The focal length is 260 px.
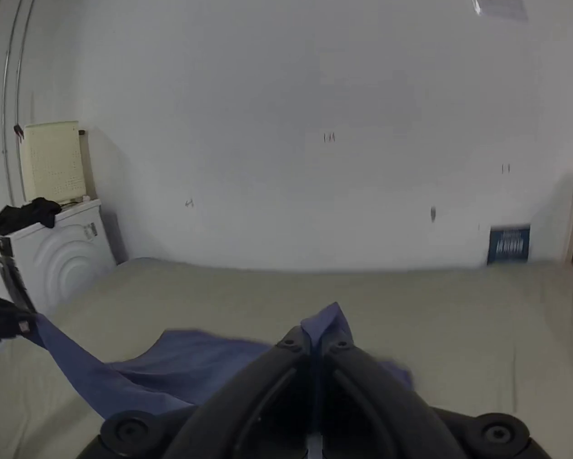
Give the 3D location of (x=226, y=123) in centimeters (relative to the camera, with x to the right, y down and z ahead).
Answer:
(-23.8, -40.3, 92.8)

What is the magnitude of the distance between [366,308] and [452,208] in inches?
17.77

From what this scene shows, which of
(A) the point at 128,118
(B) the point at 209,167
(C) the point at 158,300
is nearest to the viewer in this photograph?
(C) the point at 158,300

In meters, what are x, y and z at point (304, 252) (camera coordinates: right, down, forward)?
(0.069, 0.089, 0.979)

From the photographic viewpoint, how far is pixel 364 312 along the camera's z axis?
2.096ft

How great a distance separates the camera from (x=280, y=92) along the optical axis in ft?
2.693

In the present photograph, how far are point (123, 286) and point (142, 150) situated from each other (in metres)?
0.641

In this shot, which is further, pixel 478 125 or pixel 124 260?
pixel 124 260

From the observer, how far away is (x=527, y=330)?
1.258 feet

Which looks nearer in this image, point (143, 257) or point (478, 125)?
point (478, 125)

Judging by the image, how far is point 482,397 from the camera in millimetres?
299

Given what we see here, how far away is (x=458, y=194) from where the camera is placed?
28.47 inches

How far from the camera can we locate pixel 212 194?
41.28 inches

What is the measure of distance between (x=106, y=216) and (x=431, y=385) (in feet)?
5.897

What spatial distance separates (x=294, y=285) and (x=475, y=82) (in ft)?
2.970

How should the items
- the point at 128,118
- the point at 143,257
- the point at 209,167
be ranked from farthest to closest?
the point at 143,257 > the point at 128,118 > the point at 209,167

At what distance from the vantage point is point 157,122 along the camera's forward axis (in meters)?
1.047

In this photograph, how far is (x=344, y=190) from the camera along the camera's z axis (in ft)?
2.802

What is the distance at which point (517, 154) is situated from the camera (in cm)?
59.8

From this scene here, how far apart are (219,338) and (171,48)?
3.823ft

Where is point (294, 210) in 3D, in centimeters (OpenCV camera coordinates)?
(2.7, -7.0, 94.1)

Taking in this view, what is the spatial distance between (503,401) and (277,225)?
0.877m

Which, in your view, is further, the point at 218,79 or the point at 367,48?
the point at 218,79
